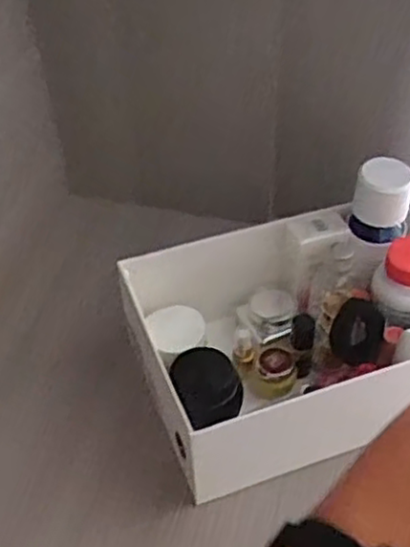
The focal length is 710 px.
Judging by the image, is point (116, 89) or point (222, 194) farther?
point (222, 194)

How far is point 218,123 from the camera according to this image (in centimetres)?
82.0

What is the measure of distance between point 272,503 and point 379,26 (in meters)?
0.433

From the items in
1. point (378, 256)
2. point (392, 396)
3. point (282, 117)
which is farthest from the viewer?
point (282, 117)

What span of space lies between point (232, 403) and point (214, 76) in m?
0.342

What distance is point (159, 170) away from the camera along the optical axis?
0.898m

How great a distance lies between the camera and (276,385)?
67.1 cm

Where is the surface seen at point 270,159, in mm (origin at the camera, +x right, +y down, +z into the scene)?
(79, -129, 854)

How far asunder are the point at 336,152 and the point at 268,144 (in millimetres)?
82

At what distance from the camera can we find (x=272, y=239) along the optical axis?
0.687 metres

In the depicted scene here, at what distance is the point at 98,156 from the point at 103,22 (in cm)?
18.0

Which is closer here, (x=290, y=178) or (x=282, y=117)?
(x=282, y=117)

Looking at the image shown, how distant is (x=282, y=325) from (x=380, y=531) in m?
0.348

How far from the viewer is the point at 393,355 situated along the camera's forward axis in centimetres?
64.0

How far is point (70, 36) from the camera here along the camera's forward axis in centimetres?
78.0

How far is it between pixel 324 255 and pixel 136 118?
0.292 m

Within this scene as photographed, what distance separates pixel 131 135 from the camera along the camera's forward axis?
0.864 m

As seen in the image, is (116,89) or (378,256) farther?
(116,89)

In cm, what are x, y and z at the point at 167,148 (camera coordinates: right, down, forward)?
(-4.1, -14.1, 86.9)

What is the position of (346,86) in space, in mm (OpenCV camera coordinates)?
(146, -186, 753)

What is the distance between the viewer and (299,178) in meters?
0.878

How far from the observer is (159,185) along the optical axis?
915 mm

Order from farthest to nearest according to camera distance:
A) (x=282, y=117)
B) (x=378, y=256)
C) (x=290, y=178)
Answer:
(x=290, y=178), (x=282, y=117), (x=378, y=256)
